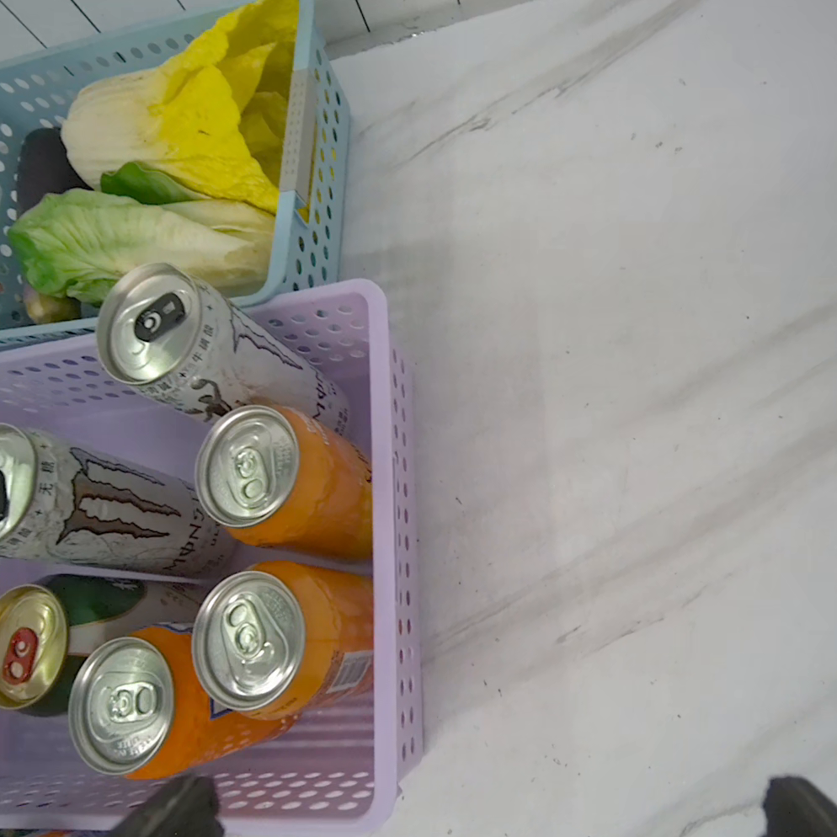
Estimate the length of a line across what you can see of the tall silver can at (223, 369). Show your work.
Physical size ≈ 5.0 cm
Edges: (197, 416), (251, 320)
Size in the image = √((251 − 197)² + (416 − 320)²) = 110 px
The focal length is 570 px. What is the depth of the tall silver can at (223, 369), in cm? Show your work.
Distance = focal length × physical size / size in the image = 570 × 5.0 / 110 = 25.9 cm
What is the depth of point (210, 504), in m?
0.261
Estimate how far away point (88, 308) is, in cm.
41.6
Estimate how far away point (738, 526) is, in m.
0.313
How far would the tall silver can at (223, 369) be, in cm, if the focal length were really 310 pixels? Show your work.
Distance = focal length × physical size / size in the image = 310 × 5.0 / 110 = 14.1 cm
